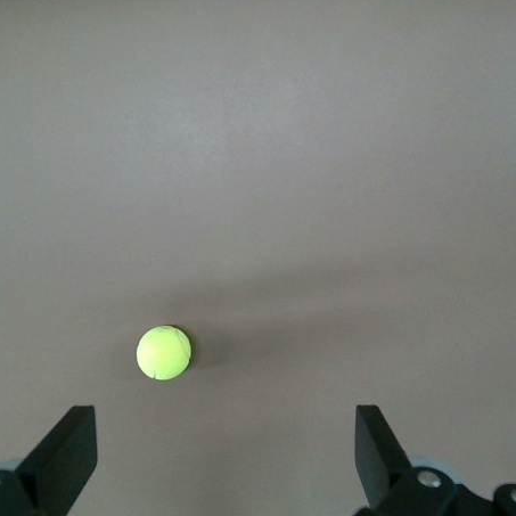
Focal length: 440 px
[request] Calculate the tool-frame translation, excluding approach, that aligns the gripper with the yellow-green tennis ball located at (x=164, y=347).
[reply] 10.0 centimeters left; 9.2 centimeters down
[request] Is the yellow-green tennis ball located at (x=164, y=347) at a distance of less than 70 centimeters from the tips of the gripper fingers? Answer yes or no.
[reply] yes
